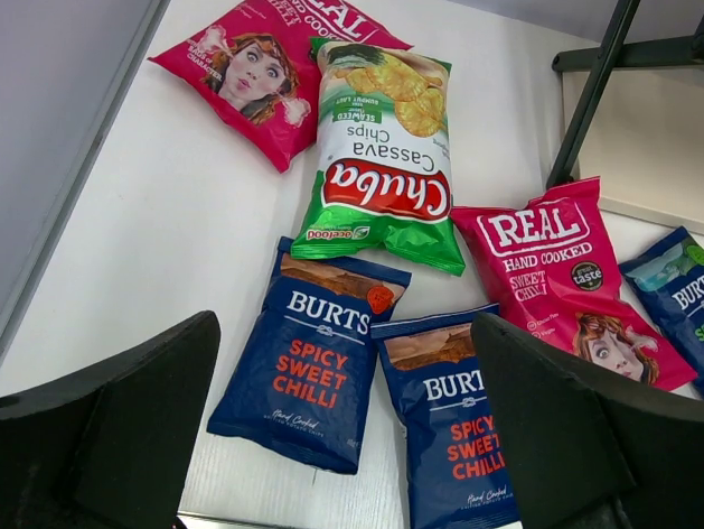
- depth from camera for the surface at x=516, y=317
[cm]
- about 41.9 cm
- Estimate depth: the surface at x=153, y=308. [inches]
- about 16.1 in
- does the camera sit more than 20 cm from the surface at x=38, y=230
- yes
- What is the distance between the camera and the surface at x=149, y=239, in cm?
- about 43.4 cm
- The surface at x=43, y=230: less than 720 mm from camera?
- yes
